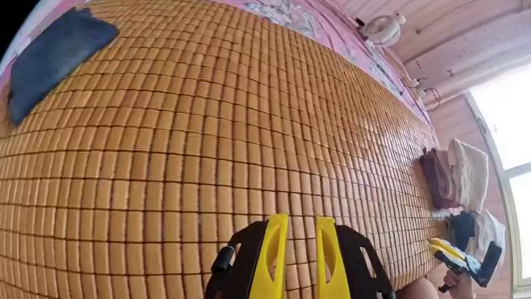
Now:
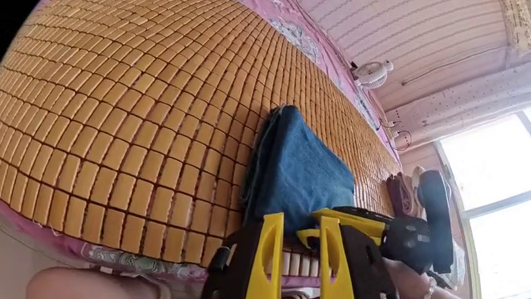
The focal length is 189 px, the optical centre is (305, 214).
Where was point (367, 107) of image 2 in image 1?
[386, 70]
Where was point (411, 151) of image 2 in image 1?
[441, 106]
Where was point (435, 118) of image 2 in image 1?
[461, 67]
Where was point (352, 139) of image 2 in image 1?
[376, 122]
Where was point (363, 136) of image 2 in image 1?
[387, 114]
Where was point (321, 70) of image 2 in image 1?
[323, 46]
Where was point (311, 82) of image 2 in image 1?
[315, 70]
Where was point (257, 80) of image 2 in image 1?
[245, 107]
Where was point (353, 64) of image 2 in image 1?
[359, 21]
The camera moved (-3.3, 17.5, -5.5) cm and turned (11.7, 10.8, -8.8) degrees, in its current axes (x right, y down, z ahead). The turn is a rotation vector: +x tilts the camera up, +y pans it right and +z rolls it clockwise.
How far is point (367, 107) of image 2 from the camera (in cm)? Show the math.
Same point in image 1: (386, 70)
Lens distortion: too large to triangulate
Depth ~ 127.7 cm
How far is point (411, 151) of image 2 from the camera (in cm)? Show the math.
Same point in image 1: (441, 106)
Lens distortion: too large to triangulate
Depth ~ 209.2 cm
